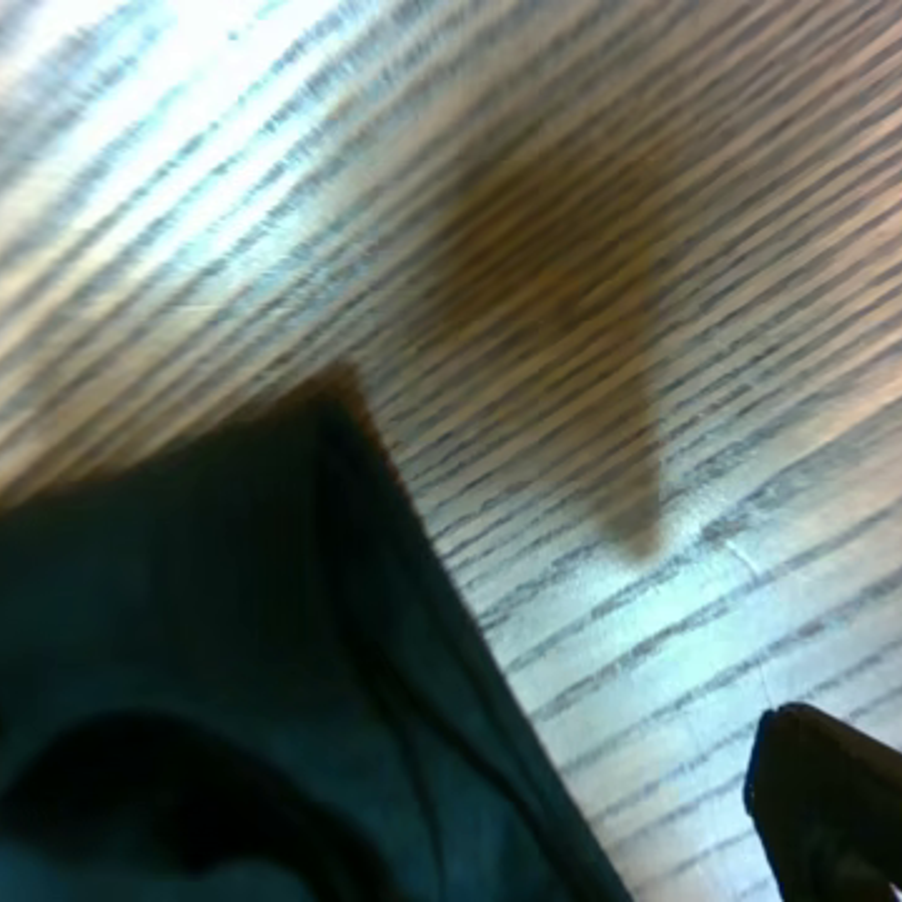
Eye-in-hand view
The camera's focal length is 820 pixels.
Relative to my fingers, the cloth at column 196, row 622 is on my left.
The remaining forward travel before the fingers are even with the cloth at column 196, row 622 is 30 millimeters.
